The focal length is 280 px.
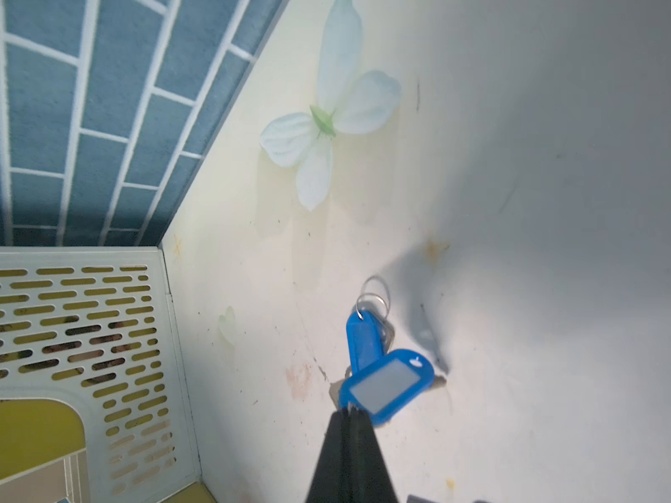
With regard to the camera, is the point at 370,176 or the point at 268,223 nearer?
the point at 370,176

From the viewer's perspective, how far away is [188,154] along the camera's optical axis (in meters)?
0.327

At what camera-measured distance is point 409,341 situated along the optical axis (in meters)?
0.142

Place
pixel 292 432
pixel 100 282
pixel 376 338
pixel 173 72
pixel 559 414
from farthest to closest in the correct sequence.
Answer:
pixel 100 282 > pixel 173 72 > pixel 292 432 > pixel 376 338 > pixel 559 414

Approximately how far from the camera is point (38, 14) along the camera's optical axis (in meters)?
0.191

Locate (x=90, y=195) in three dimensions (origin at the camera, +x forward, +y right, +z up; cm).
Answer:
(32.8, -27.5, 5.8)

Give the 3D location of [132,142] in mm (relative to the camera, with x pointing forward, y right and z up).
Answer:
(293, -203, 101)

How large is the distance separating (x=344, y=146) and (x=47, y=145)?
0.282m

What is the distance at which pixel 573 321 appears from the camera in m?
0.099

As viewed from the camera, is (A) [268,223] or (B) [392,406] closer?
(B) [392,406]

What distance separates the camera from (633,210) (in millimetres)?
89

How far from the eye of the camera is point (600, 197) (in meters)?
0.095

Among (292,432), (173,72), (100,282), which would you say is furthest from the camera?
(100,282)

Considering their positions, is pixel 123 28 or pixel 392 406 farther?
pixel 123 28

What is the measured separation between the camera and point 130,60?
229 millimetres

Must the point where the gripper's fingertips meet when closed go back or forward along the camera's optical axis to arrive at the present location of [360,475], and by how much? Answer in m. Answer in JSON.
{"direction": "back", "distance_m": 0.028}

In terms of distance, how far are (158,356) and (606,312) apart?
389 mm

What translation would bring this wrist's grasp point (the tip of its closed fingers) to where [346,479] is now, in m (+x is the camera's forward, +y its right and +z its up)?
(-0.028, -0.001, 0.003)

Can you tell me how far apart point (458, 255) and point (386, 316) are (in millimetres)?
49

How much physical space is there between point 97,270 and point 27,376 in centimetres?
10.5

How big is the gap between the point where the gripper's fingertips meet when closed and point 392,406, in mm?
27

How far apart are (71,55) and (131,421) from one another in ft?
1.003

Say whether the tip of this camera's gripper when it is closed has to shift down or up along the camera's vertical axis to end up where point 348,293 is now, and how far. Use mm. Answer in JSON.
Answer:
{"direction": "up", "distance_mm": 30}

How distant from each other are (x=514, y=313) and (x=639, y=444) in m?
0.051

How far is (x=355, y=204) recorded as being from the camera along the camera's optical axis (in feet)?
0.546

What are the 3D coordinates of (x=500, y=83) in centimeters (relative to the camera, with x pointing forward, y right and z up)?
(11.6, 6.8, 6.4)

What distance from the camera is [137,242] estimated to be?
1.394 ft
